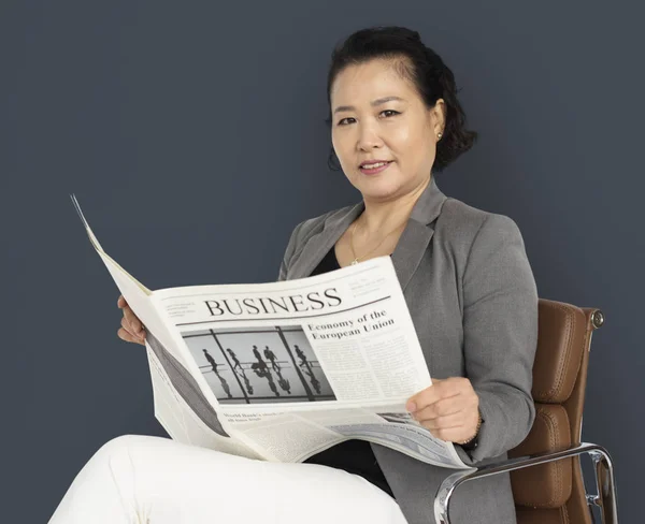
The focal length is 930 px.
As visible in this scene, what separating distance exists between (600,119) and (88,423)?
5.68 ft

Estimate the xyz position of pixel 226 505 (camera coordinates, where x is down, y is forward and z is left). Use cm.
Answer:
(38, 145, 15)

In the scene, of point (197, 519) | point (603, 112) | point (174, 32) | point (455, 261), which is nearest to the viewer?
point (197, 519)

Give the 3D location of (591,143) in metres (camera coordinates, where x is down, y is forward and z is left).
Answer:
(-0.27, 2.12, -0.61)

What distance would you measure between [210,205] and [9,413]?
91 centimetres

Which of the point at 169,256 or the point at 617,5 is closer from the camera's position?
the point at 617,5

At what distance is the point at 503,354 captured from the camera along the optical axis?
1659 millimetres

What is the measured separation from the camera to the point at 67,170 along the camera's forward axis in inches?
109

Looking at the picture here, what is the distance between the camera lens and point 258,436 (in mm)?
1568

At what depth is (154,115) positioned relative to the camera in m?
2.73

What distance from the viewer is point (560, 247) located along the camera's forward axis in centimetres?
219

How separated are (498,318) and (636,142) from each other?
2.09ft

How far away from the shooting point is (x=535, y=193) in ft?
7.29

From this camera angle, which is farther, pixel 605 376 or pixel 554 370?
pixel 605 376

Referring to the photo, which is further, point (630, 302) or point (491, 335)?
point (630, 302)

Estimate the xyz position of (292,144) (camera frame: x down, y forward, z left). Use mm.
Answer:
(-330, 2609, 83)

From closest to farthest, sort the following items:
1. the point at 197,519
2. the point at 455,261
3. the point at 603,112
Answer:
the point at 197,519 < the point at 455,261 < the point at 603,112

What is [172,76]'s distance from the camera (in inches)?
107

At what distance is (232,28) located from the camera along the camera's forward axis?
264 centimetres

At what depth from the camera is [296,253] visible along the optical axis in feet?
7.25

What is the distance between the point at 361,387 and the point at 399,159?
2.22 ft

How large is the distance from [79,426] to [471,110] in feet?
4.97

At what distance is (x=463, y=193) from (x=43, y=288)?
1.30m
